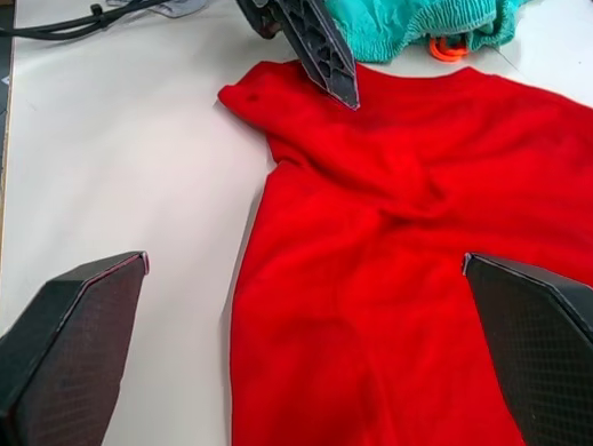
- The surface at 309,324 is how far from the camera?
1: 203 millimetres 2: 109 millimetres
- 1: 203 millimetres
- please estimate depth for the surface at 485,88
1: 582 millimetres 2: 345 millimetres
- 2: 345 millimetres
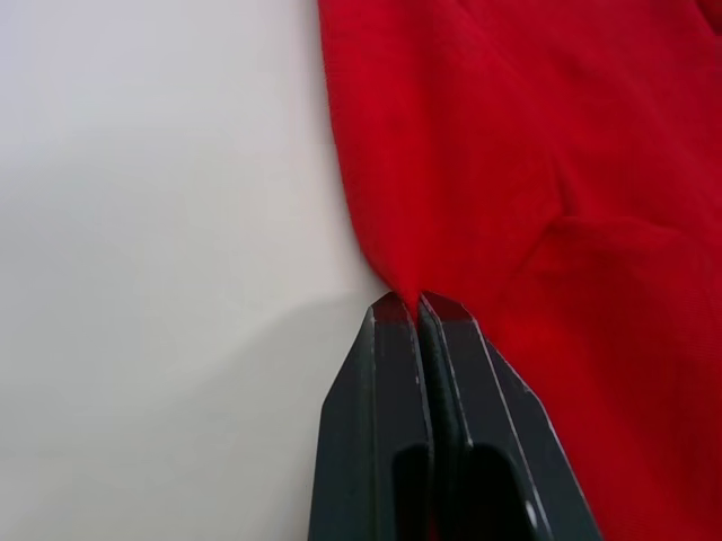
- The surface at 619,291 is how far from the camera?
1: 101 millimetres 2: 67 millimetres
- 1: 101 millimetres
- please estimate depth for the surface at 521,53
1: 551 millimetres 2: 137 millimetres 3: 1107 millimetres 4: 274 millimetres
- 2: 137 millimetres
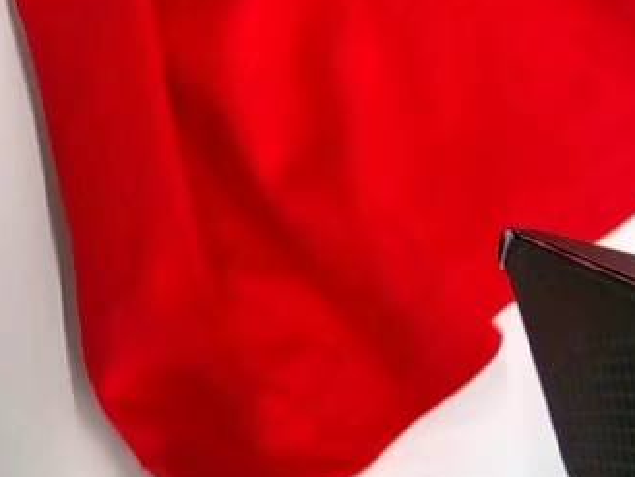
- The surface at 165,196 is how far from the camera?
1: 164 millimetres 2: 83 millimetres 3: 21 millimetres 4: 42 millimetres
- 1: 164 millimetres
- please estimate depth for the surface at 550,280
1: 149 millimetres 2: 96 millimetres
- 2: 96 millimetres
